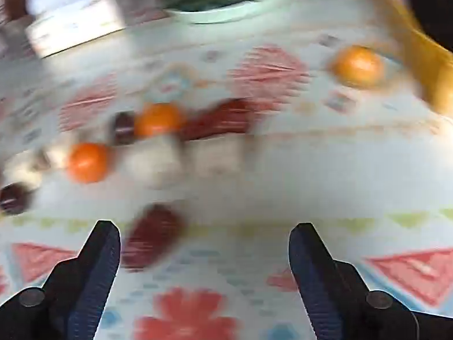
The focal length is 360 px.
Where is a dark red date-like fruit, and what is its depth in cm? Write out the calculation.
Location: (153, 233)
Edge pixels: (133, 225), (166, 253)
Apparent size = sqrt((166 - 133)^2 + (253 - 225)^2) = 43 px
Real size: about 2.4 cm
Distance from the camera = focal length * real size / apparent size = 360 * 2.4 / 43 = 20.1 cm
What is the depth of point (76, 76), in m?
0.412
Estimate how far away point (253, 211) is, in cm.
20.5
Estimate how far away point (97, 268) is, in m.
0.087
